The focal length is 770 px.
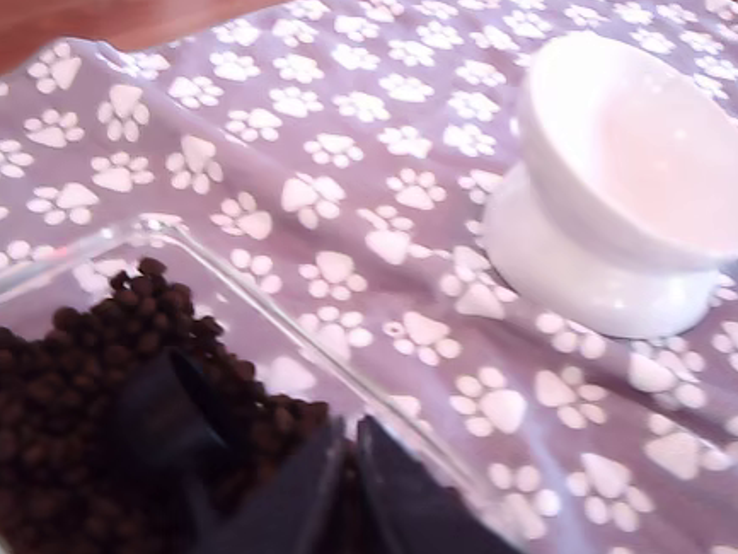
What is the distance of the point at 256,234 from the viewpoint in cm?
38.1

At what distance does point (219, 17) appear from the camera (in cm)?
53.9

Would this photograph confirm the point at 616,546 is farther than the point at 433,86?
No

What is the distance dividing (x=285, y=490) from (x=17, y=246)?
293 mm

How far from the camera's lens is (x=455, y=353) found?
0.35 meters

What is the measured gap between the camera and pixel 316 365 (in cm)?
33.1

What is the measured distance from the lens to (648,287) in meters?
0.36

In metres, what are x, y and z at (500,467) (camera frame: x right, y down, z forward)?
(0.052, 0.076, 0.310)

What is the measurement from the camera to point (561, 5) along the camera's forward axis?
627 mm

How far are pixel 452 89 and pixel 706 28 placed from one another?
0.26 meters

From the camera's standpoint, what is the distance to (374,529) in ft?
0.35

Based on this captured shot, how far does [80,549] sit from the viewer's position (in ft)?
0.74

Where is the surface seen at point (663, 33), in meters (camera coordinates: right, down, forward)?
(0.229, -0.190, 0.619)

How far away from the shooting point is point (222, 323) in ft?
1.11

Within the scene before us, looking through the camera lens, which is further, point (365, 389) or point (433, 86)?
point (433, 86)

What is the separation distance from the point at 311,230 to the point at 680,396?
0.18 metres

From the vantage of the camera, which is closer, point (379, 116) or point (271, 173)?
point (271, 173)

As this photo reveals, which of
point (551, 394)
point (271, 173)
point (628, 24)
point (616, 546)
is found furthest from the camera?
point (628, 24)

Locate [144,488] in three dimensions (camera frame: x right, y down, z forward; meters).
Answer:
(-0.072, 0.068, 0.244)

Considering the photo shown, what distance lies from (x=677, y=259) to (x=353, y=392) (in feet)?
0.49

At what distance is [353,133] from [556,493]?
0.797 ft

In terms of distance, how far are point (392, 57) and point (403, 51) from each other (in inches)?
0.43

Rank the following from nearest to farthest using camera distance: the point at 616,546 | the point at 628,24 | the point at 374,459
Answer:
the point at 374,459
the point at 616,546
the point at 628,24
